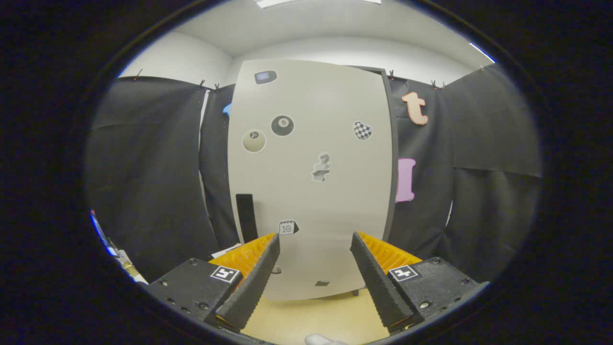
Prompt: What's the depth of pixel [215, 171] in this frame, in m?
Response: 0.842 m.

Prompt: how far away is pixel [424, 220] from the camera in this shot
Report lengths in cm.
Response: 78.6 cm.

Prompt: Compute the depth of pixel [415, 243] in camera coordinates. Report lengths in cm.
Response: 80.6 cm.

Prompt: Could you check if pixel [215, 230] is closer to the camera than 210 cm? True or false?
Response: True.

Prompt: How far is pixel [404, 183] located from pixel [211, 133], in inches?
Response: 49.9 in.

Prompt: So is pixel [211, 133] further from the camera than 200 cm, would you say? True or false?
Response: False.

